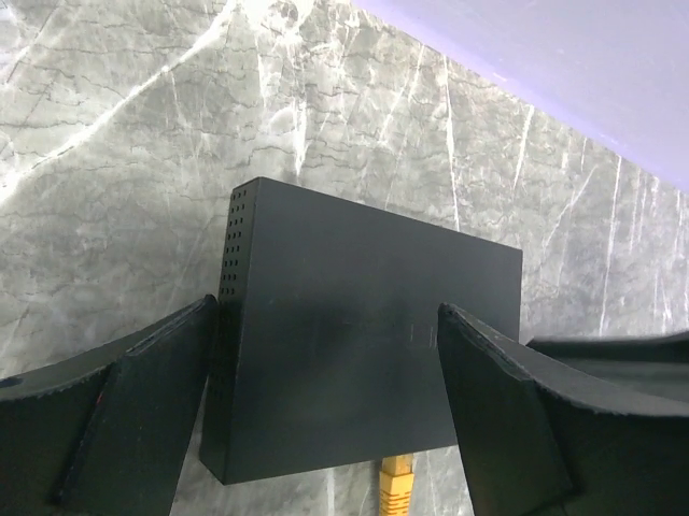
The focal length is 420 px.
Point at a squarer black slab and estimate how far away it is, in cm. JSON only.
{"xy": [326, 375], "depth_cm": 15.1}
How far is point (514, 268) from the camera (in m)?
0.226
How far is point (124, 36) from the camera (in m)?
0.140
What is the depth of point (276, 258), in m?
0.142
